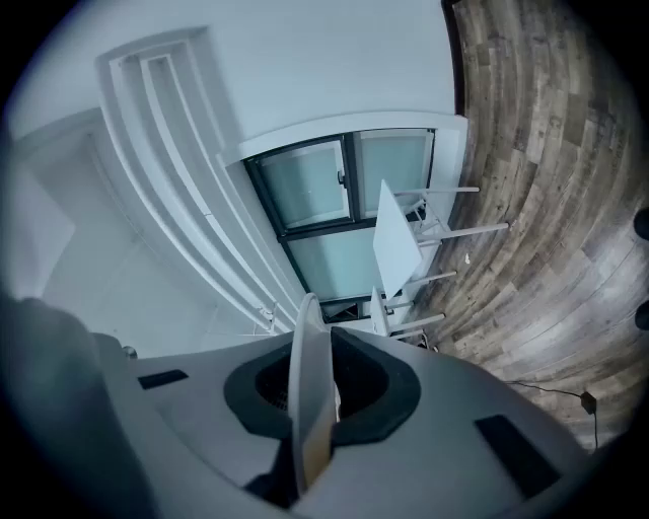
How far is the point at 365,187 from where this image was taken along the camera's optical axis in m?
1.363

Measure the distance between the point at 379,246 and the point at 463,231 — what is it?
2.264 ft

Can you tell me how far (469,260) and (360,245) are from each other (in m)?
1.166

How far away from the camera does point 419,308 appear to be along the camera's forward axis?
2057 millimetres

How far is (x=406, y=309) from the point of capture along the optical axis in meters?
2.567

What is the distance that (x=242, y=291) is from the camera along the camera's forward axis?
1.349 meters

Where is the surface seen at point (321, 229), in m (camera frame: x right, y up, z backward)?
(-0.050, 0.279, -1.580)

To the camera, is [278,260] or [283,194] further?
[278,260]

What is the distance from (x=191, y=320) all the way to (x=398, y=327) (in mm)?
2538

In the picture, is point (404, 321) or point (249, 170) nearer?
point (249, 170)

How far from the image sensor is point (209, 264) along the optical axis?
36.01 inches

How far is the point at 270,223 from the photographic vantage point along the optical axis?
153.8 centimetres

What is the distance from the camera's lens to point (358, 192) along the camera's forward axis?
134.6 cm

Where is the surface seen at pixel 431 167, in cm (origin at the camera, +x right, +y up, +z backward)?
(99.8, 84.6, -117.2)

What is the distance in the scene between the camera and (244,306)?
1225mm

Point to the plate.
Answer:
(309, 394)

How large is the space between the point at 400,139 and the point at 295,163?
3.041 feet

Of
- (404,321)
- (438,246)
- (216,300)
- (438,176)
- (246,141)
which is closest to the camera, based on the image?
(246,141)
